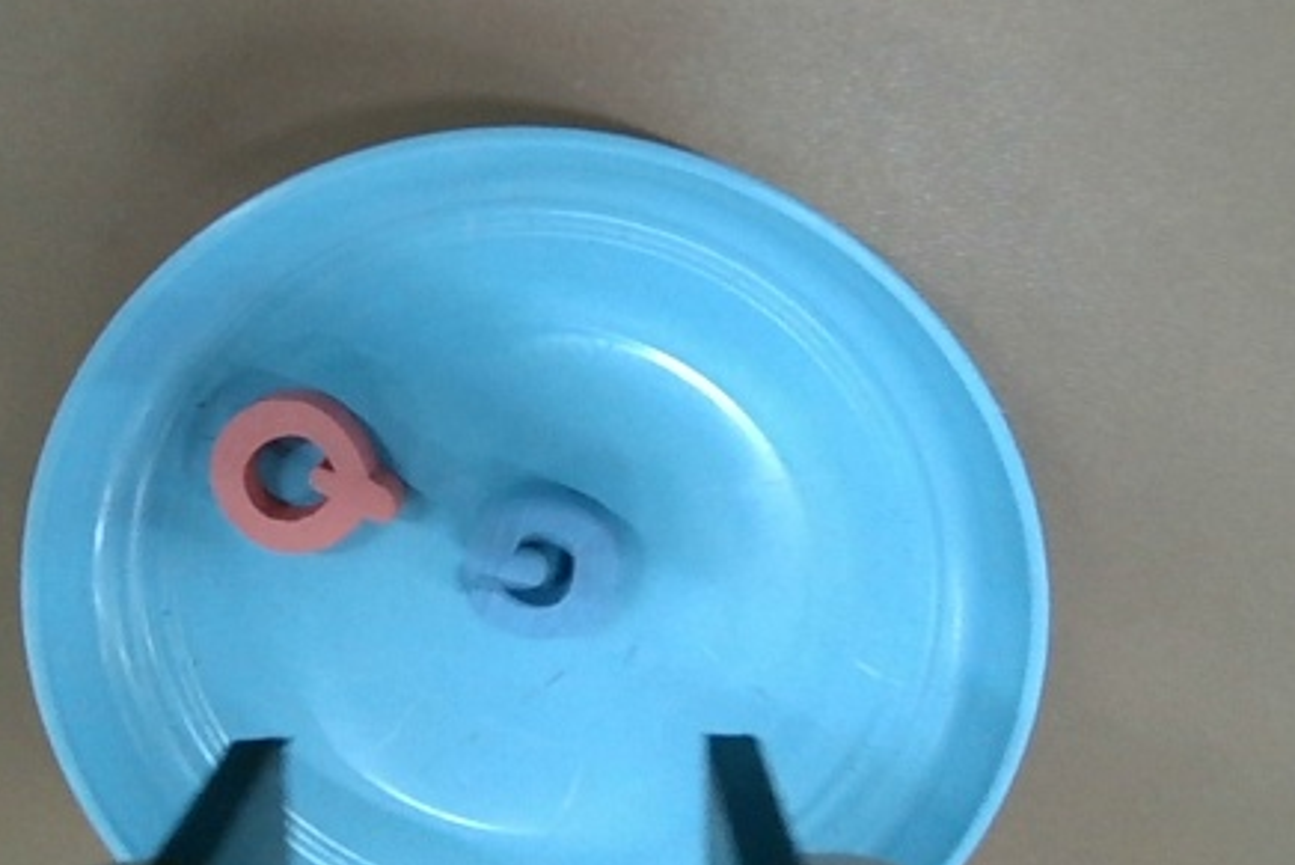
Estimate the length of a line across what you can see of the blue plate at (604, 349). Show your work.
Actual span ≈ 19.4 cm
Edges: (102, 831), (952, 338)
Span in pixels = √((952 - 102)² + (831 - 338)²) = 983 px
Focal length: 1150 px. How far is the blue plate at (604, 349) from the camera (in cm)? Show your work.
Distance from the camera = focal length · actual span / span in pixels = 1150 · 19.4 / 983 = 22.7 cm
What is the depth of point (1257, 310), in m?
0.225
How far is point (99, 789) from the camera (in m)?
0.235
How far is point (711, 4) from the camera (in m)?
0.214
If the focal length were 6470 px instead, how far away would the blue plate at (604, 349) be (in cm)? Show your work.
Distance from the camera = focal length · actual span / span in pixels = 6470 · 19.4 / 983 = 127.7 cm
